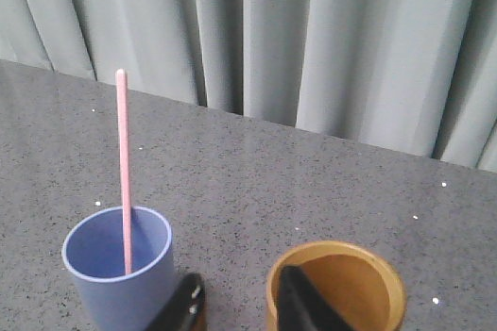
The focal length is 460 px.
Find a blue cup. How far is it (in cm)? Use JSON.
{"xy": [122, 302], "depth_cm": 32.6}
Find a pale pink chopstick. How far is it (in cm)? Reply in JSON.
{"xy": [120, 75], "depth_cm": 34.6}
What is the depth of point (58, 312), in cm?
41.7
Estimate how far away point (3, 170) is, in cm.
59.4
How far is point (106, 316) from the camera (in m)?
0.340
